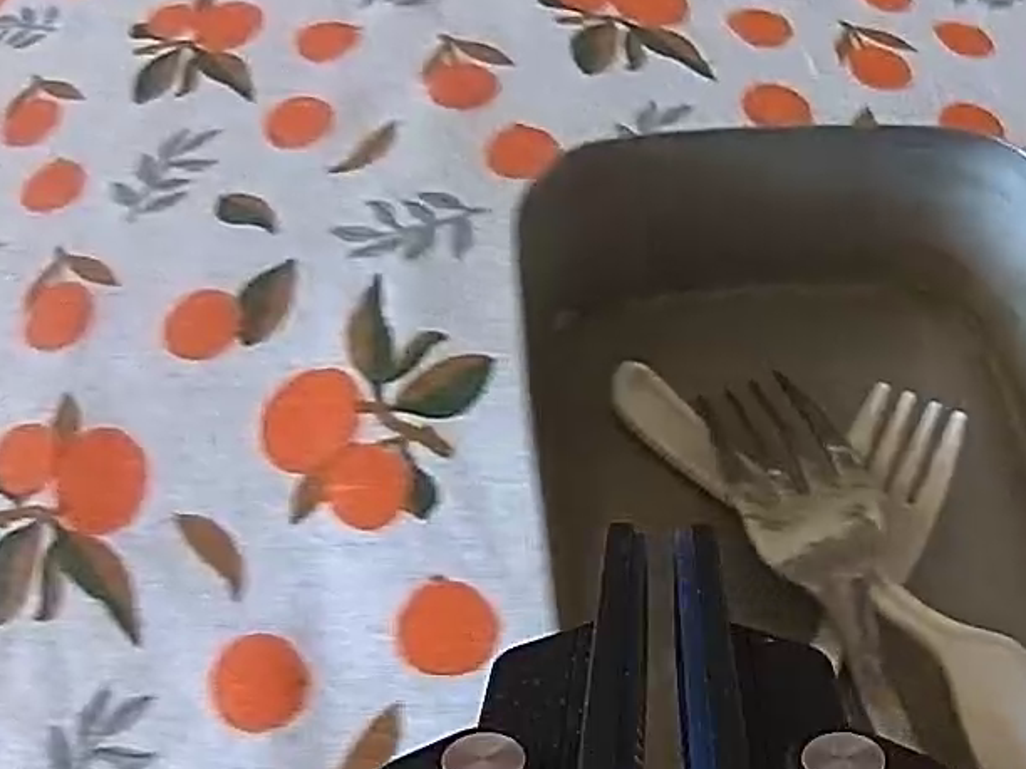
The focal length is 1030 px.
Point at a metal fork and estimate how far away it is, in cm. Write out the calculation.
Pixel: (808, 503)
Edges: (794, 580), (888, 519)
Apparent size = sqrt((888 - 794)^2 + (580 - 519)^2) = 112 px
Real size: about 2.3 cm
Depth = focal length * real size / apparent size = 1030 * 2.3 / 112 = 21.2 cm
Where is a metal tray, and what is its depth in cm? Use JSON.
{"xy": [929, 260], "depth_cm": 25.2}
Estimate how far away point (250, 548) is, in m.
0.20
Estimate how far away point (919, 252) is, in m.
0.25
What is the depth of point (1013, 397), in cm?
24.1
